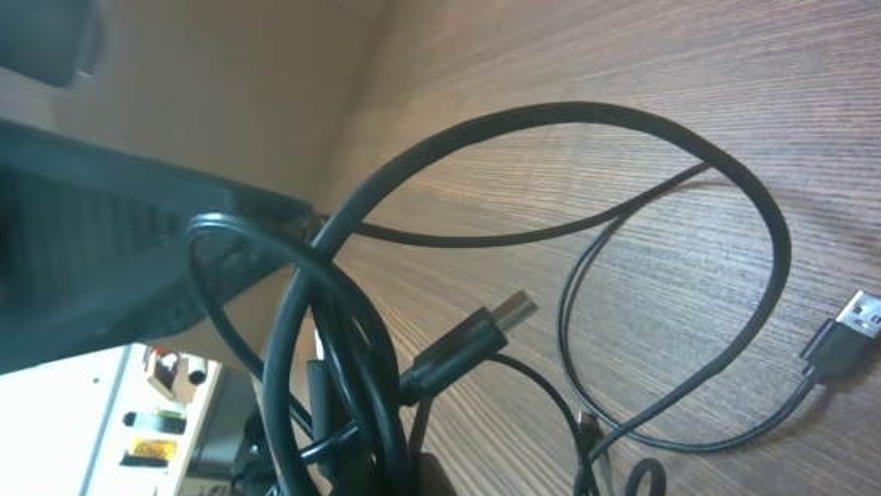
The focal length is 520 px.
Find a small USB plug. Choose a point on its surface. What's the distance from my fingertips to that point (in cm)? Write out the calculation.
Where the fingertips would meet: at (396, 476), depth ~ 9.5 cm
Small USB plug: at (835, 352), depth ~ 18.4 cm
Ahead = object depth - fingertip depth = 18.4 - 9.5 = 8.9 cm
Right of the fingertips ~ 15.7 cm
Down from the fingertips ~ -1.1 cm
Total distance = sqrt(ahead**2 + right**2 + down**2) = sqrt(8.9**2 + 15.7**2 + (-1.1)**2) = 18.1 cm
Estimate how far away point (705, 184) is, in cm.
25.1
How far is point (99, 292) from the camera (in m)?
0.121
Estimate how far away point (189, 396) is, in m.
2.115
